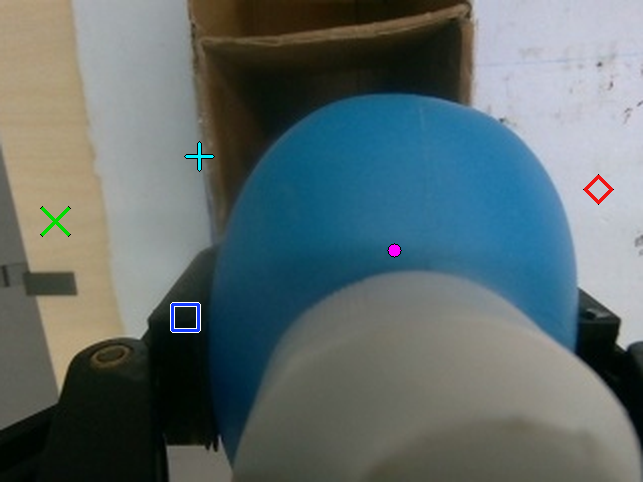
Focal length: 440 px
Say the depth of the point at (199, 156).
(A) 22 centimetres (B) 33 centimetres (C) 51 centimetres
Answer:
B
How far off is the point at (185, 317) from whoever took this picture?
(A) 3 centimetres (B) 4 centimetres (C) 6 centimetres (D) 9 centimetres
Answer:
D
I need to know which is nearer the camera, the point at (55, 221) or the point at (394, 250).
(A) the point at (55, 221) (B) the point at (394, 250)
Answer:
B
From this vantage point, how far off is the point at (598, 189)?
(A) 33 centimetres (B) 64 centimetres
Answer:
A
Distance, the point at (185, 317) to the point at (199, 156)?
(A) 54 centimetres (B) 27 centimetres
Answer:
B
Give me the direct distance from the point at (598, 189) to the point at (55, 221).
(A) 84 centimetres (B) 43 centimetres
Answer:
B
